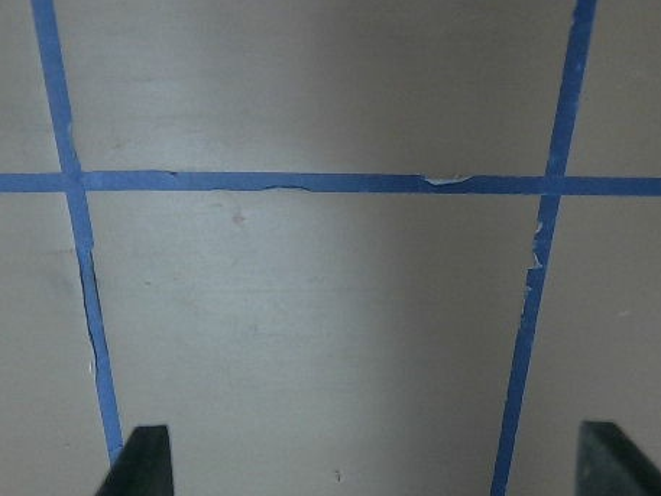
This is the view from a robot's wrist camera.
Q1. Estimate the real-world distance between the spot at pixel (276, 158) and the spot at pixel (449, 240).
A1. 0.098 m

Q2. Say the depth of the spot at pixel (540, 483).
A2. 0.421 m

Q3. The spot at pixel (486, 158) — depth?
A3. 0.333 m

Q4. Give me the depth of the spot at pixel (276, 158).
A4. 0.332 m

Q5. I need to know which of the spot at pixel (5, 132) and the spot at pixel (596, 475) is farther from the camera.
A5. The spot at pixel (5, 132)

